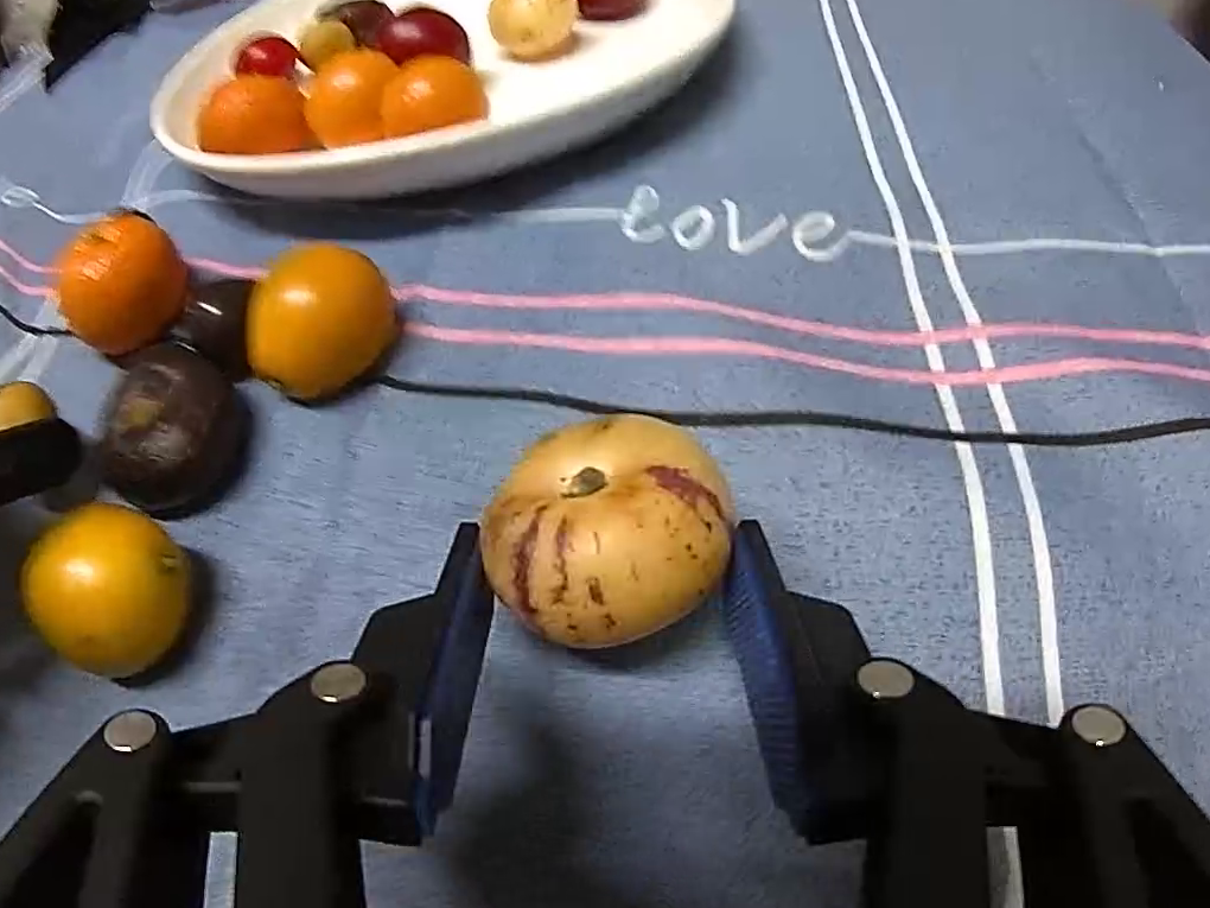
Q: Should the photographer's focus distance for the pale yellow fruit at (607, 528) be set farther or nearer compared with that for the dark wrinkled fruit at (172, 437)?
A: nearer
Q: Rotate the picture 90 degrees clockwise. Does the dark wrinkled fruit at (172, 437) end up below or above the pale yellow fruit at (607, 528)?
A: above
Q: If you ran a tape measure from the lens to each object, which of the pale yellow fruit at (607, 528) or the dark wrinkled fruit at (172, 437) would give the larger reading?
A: the dark wrinkled fruit
